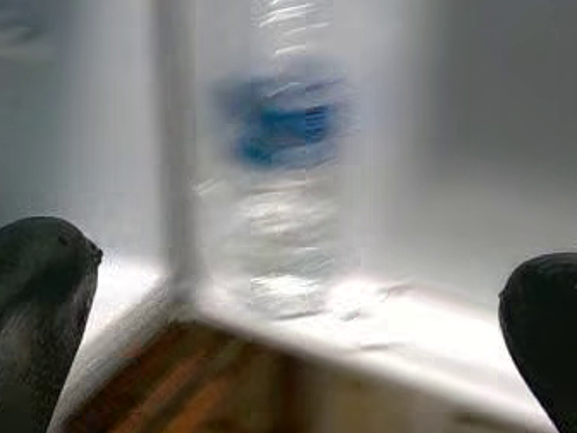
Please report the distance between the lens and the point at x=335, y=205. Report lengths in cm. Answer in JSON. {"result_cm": 40.7}
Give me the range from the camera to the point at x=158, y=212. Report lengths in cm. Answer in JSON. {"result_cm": 44.9}
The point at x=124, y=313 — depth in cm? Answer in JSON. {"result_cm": 40.9}
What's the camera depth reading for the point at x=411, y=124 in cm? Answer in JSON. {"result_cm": 38.1}
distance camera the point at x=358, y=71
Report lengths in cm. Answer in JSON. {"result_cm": 38.2}
